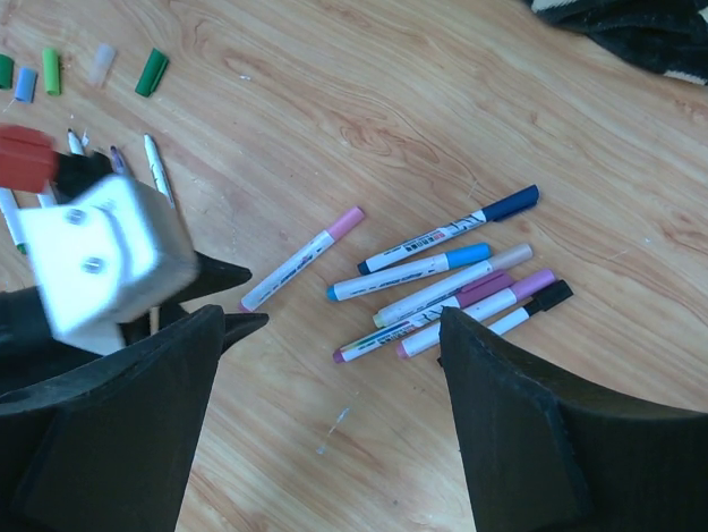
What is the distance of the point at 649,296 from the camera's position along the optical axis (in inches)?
12.04

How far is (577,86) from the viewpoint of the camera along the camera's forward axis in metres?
0.33

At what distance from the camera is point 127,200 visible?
149mm

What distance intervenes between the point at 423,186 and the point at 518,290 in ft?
0.34

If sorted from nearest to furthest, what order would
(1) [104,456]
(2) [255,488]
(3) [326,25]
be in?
1. (1) [104,456]
2. (2) [255,488]
3. (3) [326,25]

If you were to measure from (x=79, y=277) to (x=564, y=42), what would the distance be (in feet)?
1.18

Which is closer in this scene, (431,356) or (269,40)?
(431,356)

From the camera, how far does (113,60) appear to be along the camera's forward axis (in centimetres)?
39.6

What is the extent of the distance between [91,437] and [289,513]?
29.9 cm

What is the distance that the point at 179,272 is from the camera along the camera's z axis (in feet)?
0.51

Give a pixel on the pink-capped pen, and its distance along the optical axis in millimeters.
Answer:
[301, 258], 338 millimeters

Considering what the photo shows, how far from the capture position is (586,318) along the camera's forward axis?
1.020 feet

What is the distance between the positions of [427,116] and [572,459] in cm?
31.7

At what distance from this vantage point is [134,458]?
3.51 inches

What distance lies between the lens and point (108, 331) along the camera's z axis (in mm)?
163

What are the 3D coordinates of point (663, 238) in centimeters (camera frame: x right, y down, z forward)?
(21.7, -1.9, 30.8)

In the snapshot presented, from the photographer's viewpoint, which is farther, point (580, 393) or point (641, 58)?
point (641, 58)

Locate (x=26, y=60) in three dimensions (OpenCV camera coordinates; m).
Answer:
(-0.313, -0.196, 0.412)
